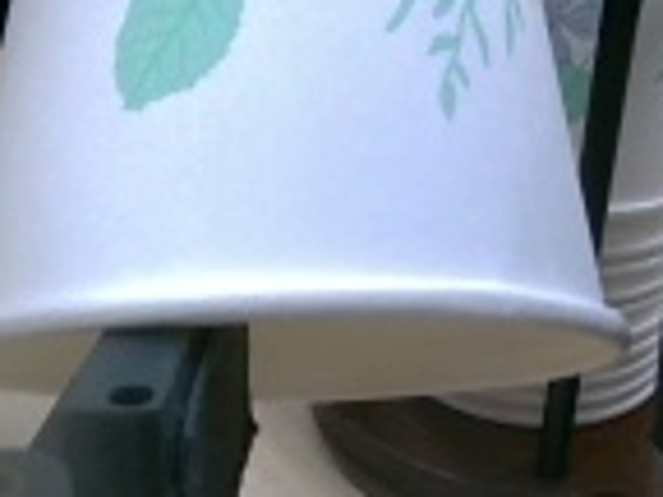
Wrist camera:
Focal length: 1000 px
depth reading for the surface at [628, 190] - 20.0 centimeters.
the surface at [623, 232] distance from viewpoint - 20.4 centimeters.
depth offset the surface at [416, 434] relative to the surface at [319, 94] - 13.4 centimeters.
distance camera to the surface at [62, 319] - 8.8 centimeters.
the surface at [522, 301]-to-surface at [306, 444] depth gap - 15.0 centimeters.
